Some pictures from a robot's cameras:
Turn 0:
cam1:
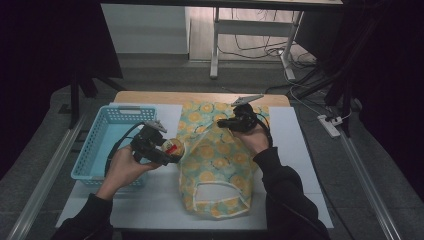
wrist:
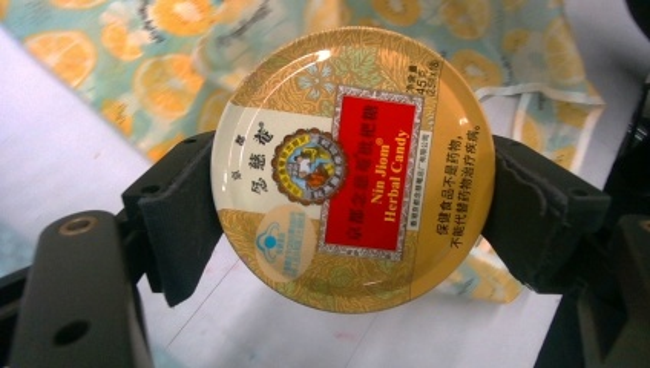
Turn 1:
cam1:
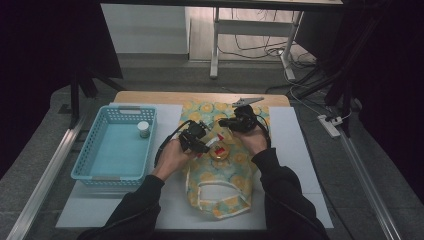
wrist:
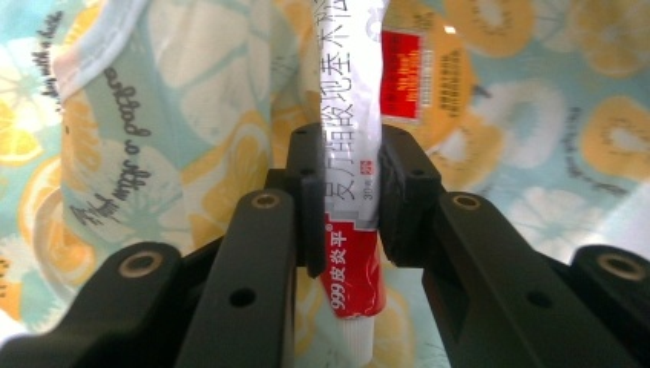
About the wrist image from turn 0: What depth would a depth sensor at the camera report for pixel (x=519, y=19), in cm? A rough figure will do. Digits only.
26
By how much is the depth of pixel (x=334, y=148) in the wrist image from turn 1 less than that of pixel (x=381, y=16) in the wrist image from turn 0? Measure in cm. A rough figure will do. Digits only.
20
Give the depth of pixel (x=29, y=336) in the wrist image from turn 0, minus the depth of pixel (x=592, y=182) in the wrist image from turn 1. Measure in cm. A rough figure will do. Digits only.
-11
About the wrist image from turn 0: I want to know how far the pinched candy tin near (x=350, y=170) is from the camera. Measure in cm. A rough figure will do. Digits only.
8
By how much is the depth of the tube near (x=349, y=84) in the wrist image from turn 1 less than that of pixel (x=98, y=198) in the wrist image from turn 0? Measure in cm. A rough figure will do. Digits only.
12
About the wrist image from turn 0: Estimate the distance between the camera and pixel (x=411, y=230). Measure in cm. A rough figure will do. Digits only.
8
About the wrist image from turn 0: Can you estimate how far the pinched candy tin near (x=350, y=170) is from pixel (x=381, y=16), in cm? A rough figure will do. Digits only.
26
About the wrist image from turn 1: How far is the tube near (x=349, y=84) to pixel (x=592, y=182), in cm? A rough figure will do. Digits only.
14
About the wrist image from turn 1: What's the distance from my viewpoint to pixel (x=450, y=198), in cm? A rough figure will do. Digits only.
8
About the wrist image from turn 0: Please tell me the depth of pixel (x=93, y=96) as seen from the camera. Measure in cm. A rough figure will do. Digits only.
22
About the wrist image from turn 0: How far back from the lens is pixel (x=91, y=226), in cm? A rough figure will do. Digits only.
7
